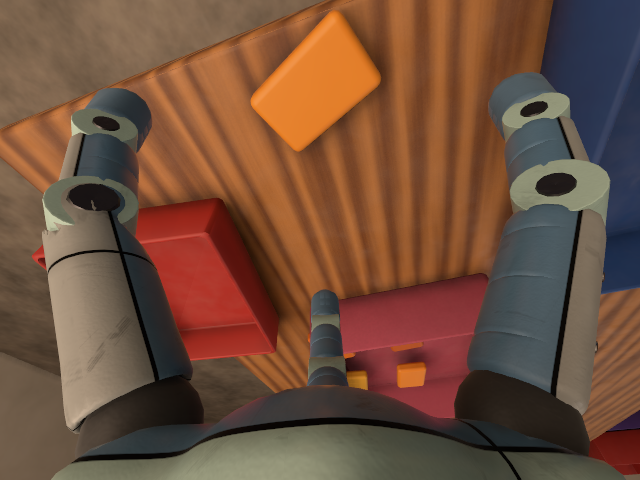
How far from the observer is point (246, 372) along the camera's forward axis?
284.0cm

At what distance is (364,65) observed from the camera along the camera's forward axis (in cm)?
31.3

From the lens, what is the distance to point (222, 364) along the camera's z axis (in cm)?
270.1

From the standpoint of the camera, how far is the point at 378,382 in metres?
1.006

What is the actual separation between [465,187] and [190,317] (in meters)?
0.657

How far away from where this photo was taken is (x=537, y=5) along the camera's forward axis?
30.3 cm

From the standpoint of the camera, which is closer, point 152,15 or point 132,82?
point 132,82

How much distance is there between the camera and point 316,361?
0.137 meters

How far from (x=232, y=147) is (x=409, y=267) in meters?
0.411

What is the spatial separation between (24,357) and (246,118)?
11.558 ft

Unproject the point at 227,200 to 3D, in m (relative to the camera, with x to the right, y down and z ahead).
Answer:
(-0.152, -0.065, 0.467)

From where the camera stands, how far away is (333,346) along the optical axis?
0.479 ft

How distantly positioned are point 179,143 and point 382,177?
301mm

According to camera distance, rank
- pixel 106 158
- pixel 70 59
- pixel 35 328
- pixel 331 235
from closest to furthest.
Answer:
1. pixel 106 158
2. pixel 331 235
3. pixel 70 59
4. pixel 35 328

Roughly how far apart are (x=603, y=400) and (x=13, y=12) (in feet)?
8.629

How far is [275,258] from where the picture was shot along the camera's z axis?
1.853 feet

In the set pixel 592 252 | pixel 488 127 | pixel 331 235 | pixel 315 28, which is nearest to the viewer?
pixel 592 252

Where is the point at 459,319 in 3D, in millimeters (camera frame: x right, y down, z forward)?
(270, 154, 549)

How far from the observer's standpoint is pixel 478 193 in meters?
0.468

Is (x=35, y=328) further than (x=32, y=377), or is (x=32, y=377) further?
(x=32, y=377)

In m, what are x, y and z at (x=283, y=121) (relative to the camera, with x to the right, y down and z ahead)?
(-0.045, -0.148, 0.353)

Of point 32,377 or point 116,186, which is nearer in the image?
point 116,186

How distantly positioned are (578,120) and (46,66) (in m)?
1.503
